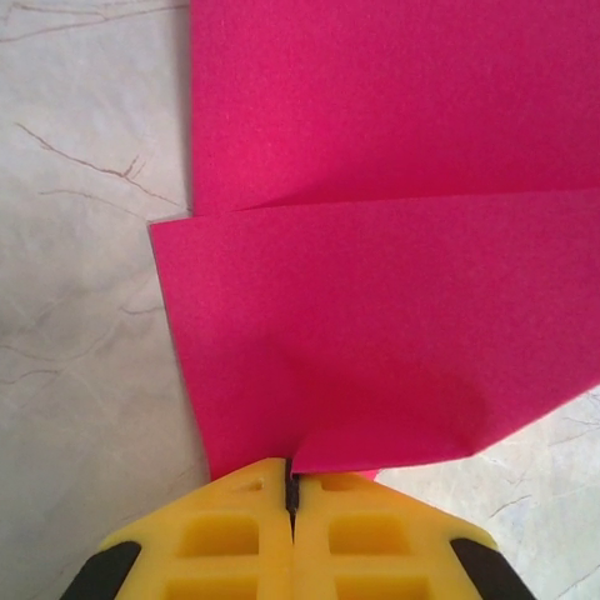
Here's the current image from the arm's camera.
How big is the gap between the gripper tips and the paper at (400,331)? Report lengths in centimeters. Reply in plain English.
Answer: Right now, the paper at (400,331) is 3.7 cm from the gripper tips.
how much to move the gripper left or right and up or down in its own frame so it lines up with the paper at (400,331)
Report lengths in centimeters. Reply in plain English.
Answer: To line the gripper up with the paper at (400,331) in its own frame, it should move 2.1 cm right and 2.4 cm up.
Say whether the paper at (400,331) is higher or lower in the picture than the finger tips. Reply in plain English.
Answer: In the picture, the paper at (400,331) appears higher than the finger tips.
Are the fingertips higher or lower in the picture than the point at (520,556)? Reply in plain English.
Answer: In the picture, the fingertips appear higher than the point at (520,556).
